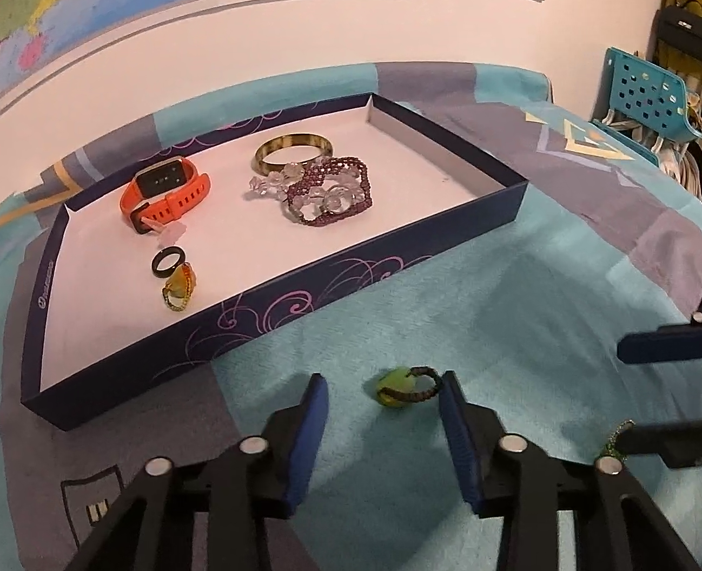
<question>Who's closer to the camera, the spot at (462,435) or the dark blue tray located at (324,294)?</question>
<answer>The closer one is the spot at (462,435).</answer>
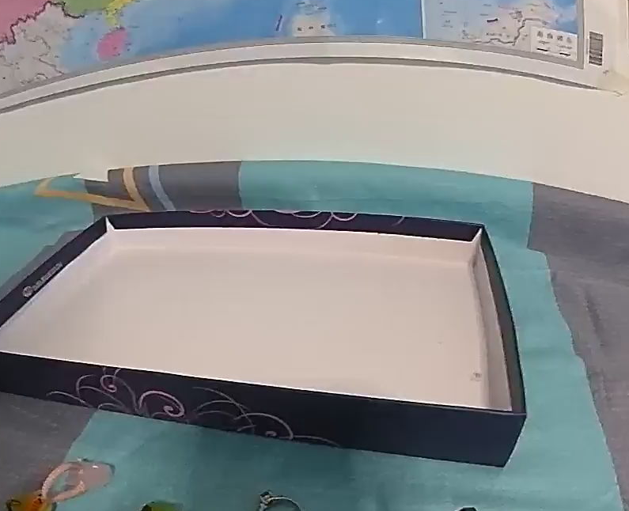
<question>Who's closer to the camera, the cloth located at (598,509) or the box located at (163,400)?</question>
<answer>The closer one is the cloth.</answer>
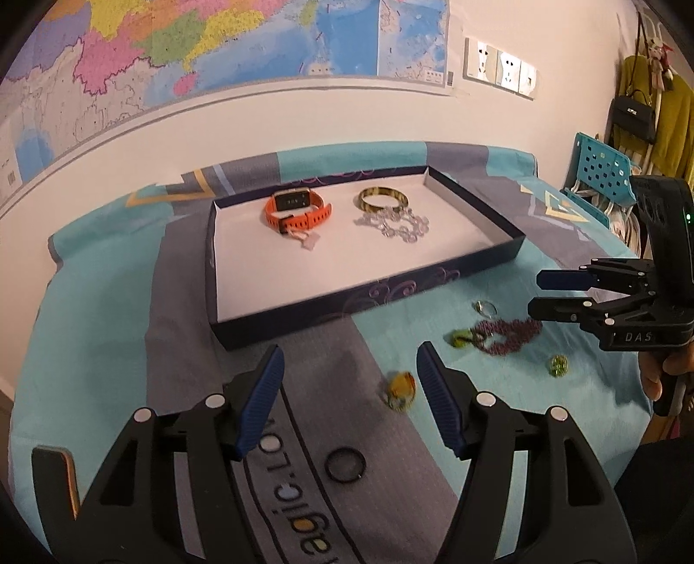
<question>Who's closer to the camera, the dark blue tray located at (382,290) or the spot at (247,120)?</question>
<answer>The closer one is the dark blue tray located at (382,290).</answer>
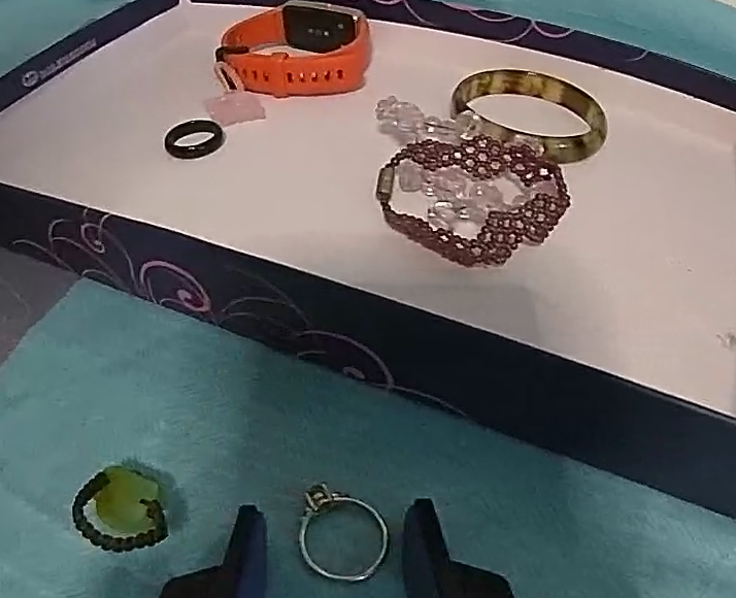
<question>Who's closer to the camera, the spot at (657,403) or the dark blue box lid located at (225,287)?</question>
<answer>The closer one is the spot at (657,403).</answer>
